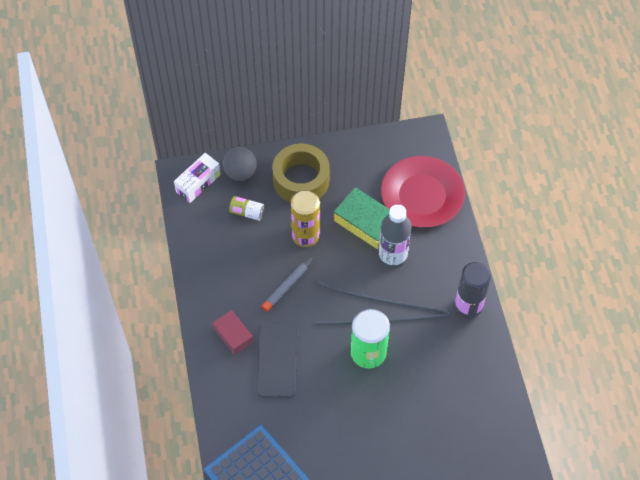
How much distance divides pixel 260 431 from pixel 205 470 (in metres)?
0.118

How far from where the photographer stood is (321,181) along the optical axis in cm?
233.9

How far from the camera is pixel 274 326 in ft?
7.316

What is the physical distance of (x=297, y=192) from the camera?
2228 millimetres

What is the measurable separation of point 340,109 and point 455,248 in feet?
2.479

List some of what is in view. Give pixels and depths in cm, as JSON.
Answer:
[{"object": "block", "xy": [233, 332], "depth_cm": 220.4}, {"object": "can", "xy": [369, 338], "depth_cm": 209.4}]

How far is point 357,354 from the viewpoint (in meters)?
2.159

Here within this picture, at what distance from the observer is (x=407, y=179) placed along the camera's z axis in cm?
239.3

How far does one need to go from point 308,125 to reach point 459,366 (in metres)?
0.992

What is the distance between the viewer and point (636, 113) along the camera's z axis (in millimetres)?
3614

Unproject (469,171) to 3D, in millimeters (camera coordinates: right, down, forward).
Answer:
(440, -202, 3511)

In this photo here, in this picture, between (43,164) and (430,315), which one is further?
(430,315)

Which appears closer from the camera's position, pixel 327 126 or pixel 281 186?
pixel 281 186

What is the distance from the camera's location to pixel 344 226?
7.670 ft

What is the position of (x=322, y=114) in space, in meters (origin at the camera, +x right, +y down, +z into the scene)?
(0.006, -0.312, 2.965)

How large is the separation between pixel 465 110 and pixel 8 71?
141.1cm

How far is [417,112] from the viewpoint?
361.4cm

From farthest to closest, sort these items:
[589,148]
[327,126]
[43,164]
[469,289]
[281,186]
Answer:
[589,148]
[327,126]
[281,186]
[469,289]
[43,164]
